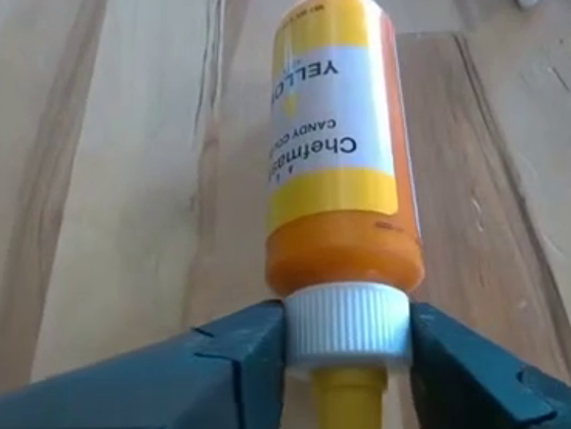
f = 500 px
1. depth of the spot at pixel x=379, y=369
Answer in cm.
That's 9.3 cm.
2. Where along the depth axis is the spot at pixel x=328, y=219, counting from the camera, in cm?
10.2 cm or so.
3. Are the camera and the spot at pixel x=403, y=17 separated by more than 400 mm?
no
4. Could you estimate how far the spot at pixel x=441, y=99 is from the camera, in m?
Somewhere near 0.168 m.
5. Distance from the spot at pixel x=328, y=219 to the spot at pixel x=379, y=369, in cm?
Around 3.1 cm, point to point.
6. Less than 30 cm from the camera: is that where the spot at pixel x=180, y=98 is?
yes
